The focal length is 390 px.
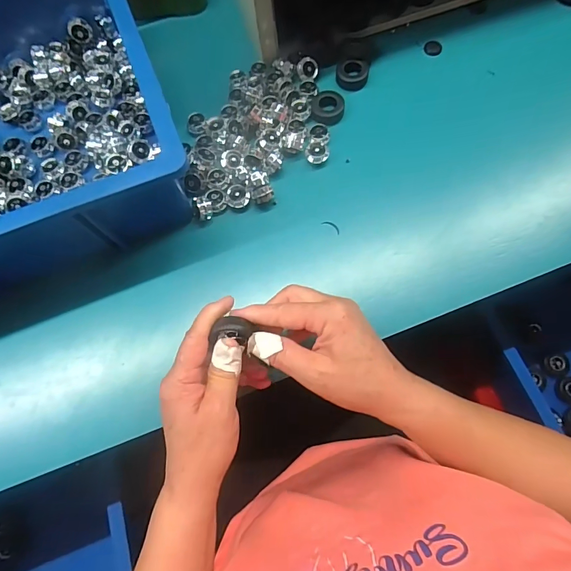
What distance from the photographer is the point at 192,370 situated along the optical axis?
290mm

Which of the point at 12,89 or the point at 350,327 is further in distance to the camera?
the point at 12,89

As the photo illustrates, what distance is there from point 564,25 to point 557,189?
275 millimetres

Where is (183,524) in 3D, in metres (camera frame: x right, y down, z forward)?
(-0.071, 0.167, 0.270)

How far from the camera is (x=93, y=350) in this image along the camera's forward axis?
38.0cm

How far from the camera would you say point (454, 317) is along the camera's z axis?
0.574 metres

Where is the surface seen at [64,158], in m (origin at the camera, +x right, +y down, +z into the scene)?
(-0.246, -0.142, 0.431)

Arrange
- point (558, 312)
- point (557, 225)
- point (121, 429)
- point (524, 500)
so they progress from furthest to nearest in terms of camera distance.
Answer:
point (558, 312) → point (557, 225) → point (121, 429) → point (524, 500)

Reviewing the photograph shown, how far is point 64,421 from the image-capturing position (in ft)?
1.190

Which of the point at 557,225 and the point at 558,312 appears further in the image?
the point at 558,312

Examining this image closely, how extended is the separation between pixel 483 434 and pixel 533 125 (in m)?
0.363

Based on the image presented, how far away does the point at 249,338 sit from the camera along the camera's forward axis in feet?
0.975

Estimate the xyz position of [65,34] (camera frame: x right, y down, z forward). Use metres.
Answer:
(-0.268, -0.305, 0.470)

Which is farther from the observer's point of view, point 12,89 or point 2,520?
point 2,520

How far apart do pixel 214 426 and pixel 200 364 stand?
4.7 cm

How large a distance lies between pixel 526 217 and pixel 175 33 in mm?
498

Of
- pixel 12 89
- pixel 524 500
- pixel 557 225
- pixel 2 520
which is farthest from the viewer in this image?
pixel 2 520

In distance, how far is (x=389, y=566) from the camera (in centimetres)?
20.9

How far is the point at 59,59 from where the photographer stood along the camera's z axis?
47.4cm

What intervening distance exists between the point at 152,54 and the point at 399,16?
326 mm

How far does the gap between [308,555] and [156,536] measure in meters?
0.114

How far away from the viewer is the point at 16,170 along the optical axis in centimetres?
42.5

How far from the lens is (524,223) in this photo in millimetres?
411
